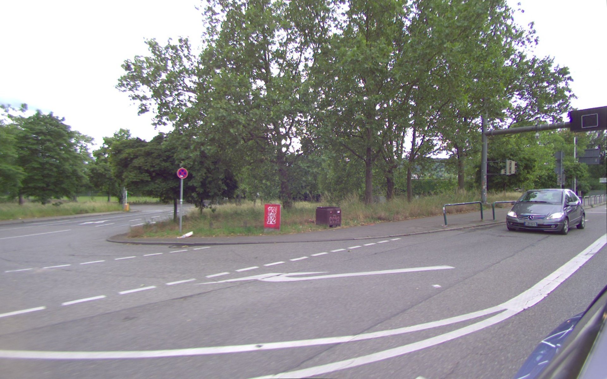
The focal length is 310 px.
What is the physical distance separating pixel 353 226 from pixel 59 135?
124 ft

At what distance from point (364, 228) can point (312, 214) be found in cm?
366

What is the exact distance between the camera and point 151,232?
13785 mm

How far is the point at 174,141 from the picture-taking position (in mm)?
13419

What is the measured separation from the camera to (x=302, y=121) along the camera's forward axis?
14.0m

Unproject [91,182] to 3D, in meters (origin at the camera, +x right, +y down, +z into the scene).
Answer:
(-31.13, -0.49, 47.05)

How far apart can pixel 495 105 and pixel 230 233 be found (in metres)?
15.9

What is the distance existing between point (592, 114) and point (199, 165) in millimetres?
22227

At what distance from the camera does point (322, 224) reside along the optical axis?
12.4 meters

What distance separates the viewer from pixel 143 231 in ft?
47.8

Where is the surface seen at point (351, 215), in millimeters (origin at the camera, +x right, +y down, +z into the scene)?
(2333, 1311, 14182)

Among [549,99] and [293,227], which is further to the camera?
[549,99]

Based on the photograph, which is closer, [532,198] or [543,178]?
[532,198]

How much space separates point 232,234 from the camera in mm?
11533

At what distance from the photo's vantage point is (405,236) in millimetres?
10709

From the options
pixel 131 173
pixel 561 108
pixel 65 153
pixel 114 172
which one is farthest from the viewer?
pixel 65 153

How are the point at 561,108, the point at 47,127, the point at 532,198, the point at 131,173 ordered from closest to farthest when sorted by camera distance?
the point at 532,198 < the point at 131,173 < the point at 561,108 < the point at 47,127

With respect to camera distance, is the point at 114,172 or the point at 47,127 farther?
the point at 47,127

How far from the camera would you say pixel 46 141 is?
122 ft

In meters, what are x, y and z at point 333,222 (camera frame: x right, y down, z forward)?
(1.34, 1.38, 12.41)

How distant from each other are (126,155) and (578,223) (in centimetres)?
1980

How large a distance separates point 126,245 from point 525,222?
14293mm

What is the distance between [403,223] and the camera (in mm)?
13282
